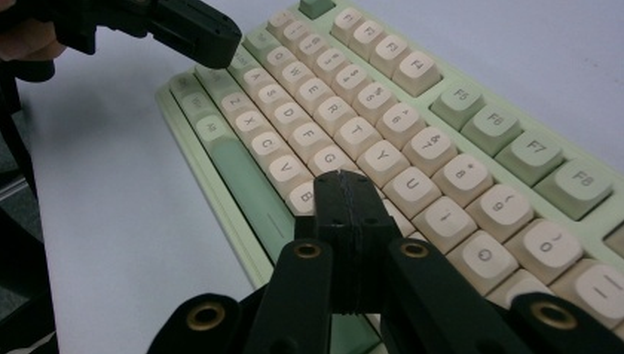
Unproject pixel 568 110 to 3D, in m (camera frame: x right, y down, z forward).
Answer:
(0.142, -0.037, 0.177)

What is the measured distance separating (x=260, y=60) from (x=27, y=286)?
0.421m

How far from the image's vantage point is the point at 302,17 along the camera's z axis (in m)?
0.216

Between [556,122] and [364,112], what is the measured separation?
10.8cm

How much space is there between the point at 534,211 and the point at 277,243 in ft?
0.327

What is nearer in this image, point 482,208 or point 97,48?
point 482,208

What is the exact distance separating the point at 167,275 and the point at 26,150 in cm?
18.1

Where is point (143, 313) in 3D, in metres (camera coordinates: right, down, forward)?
(-0.082, 0.066, 0.155)

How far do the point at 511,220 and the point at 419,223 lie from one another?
3.2 centimetres

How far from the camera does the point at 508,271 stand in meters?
0.112

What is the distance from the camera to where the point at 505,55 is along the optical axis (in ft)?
0.678

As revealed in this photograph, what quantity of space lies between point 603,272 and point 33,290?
1.770 feet

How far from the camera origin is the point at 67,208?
0.198 m

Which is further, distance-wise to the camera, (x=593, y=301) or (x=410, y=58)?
(x=410, y=58)

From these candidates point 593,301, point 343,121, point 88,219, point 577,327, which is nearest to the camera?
point 577,327

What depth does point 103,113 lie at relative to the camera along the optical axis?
241 mm

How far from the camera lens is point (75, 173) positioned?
0.212m

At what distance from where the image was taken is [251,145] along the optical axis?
0.534 ft

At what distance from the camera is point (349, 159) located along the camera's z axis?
14.9 centimetres

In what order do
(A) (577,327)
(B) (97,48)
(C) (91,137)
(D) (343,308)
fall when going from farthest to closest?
(B) (97,48)
(C) (91,137)
(D) (343,308)
(A) (577,327)

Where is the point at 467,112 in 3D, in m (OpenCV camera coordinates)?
(0.069, -0.029, 0.143)

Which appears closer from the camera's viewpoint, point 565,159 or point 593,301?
point 593,301

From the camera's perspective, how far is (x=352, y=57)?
7.31 inches
